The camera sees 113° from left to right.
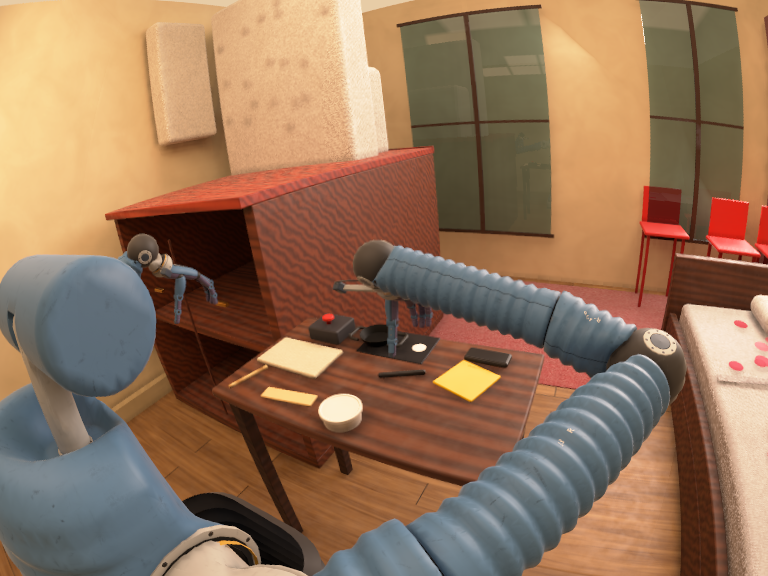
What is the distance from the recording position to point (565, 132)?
2847 millimetres

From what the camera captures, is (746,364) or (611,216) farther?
(611,216)

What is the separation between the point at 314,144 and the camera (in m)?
2.101

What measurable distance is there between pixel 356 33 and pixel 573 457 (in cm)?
226.7

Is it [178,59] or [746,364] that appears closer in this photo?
[746,364]

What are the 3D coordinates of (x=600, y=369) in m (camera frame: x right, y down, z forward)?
(0.294, 0.111, 0.467)

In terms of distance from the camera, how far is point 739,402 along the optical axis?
42.67 inches

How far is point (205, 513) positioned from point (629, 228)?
11.408 ft

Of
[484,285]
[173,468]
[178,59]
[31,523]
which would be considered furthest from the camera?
[178,59]

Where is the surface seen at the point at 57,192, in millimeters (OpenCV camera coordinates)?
(-1855, -543, 1627)

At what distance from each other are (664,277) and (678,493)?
228.0 centimetres

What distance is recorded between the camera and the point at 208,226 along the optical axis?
239.8 cm

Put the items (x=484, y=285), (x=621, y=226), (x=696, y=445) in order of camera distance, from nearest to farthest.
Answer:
(x=484, y=285) → (x=696, y=445) → (x=621, y=226)

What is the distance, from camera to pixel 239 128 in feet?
7.602

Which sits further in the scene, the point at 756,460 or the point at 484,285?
the point at 756,460

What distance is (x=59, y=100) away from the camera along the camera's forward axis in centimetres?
150.6

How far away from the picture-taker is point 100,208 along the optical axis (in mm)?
1897

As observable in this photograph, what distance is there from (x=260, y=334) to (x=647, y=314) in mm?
2788

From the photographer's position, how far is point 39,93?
54.35 inches

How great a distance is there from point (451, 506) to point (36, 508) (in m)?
0.339

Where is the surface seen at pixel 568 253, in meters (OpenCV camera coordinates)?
(1.664, -0.311, 3.247)

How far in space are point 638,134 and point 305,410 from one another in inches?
125.44

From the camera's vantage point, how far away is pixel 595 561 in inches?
41.53
